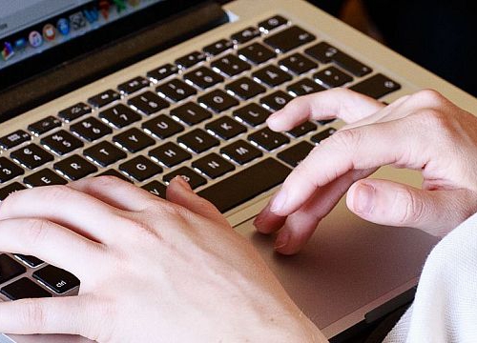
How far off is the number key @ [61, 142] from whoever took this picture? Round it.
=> Measured from the camera, the number key @ [61, 142] is 28 inches away.
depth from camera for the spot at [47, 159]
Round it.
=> Measured from the camera, the spot at [47, 159] is 28 inches away.
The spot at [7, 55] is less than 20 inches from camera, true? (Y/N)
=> N
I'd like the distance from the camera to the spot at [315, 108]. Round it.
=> The camera is separated from the spot at [315, 108] by 29 inches.
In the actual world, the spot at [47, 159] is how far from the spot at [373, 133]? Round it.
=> The distance from the spot at [47, 159] to the spot at [373, 133] is 6 inches.
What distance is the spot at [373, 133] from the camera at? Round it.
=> The image puts the spot at [373, 133] at a depth of 27 inches.
